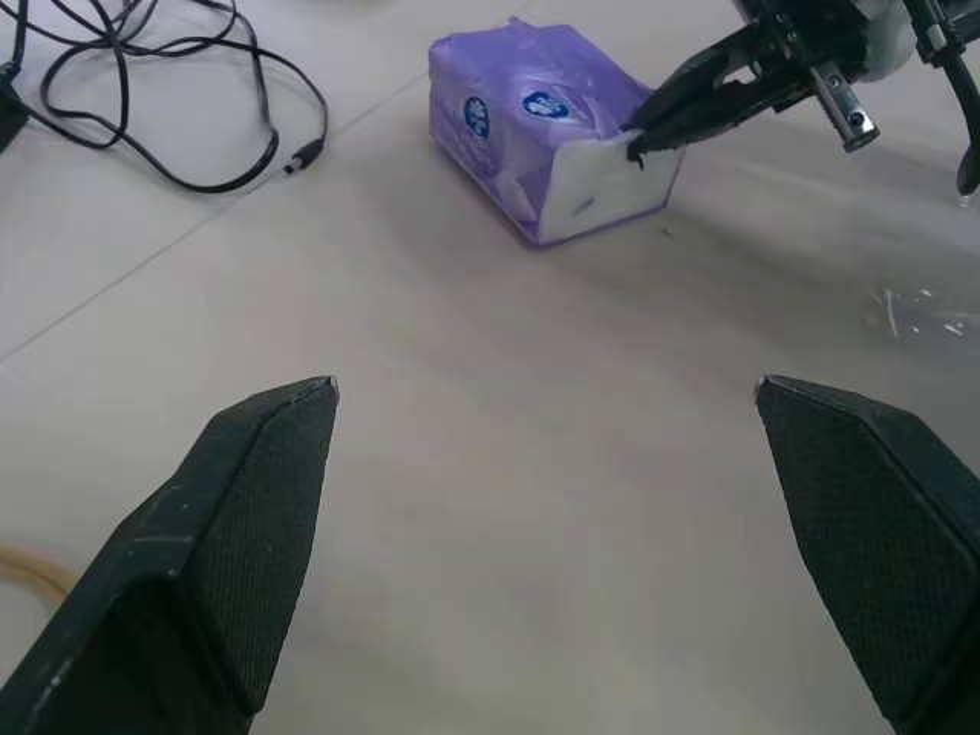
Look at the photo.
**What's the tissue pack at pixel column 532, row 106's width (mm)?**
92 millimeters.

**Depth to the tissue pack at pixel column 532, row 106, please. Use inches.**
11 inches.

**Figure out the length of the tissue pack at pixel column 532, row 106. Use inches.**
5 inches.

